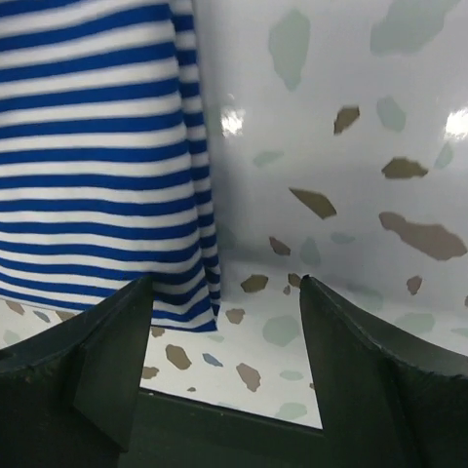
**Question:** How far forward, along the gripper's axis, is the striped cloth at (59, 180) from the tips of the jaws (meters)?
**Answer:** I'd say 0.03 m.

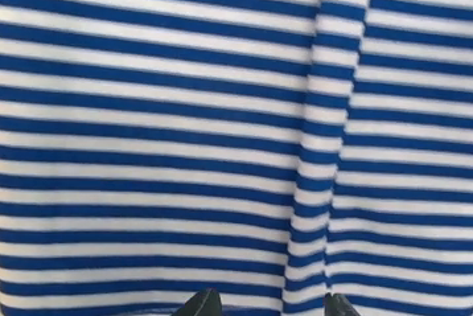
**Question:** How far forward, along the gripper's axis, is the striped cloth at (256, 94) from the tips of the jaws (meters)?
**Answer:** I'd say 0.08 m.

